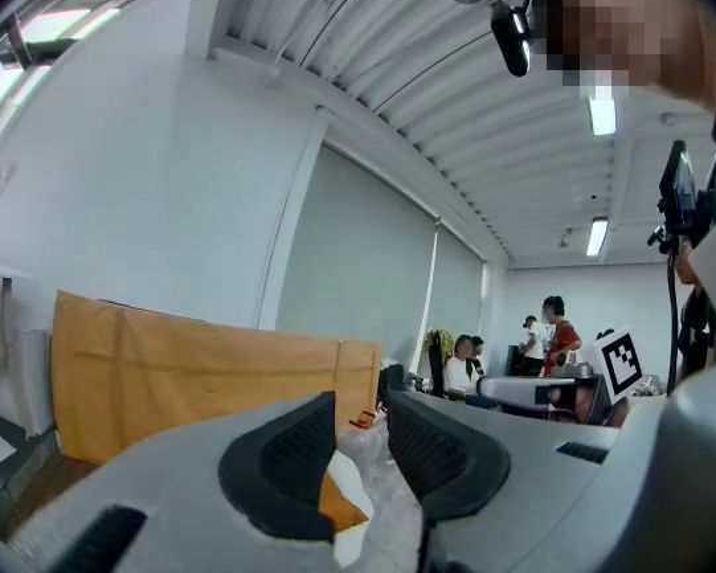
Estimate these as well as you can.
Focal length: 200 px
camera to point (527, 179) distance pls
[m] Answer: 1.691 m.
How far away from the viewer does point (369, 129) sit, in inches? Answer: 56.9 in.
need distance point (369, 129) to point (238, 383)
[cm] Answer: 204.5 cm.
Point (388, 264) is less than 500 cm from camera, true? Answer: Yes.
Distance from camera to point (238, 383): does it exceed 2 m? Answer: No.
